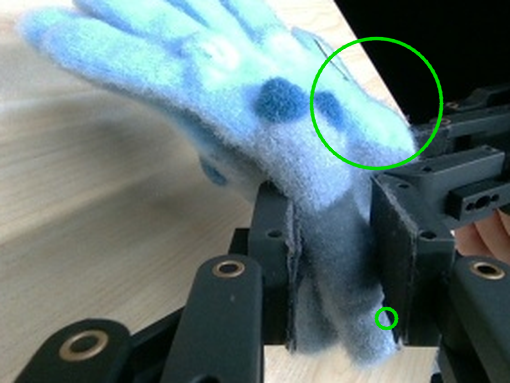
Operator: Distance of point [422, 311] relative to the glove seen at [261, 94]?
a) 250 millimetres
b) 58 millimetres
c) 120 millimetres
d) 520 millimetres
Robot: b)
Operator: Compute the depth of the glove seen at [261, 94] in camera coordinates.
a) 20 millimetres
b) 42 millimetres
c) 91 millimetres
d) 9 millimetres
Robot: c)
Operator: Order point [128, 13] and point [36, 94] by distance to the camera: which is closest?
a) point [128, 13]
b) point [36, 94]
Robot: a)
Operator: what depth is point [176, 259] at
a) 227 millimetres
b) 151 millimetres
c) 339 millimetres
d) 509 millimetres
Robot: b)
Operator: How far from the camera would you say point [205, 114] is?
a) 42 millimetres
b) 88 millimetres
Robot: b)
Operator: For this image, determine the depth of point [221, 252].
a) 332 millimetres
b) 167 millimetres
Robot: b)
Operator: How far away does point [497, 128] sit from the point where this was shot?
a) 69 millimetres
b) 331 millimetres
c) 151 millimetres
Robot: c)
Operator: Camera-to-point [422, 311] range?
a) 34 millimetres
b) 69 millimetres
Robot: b)
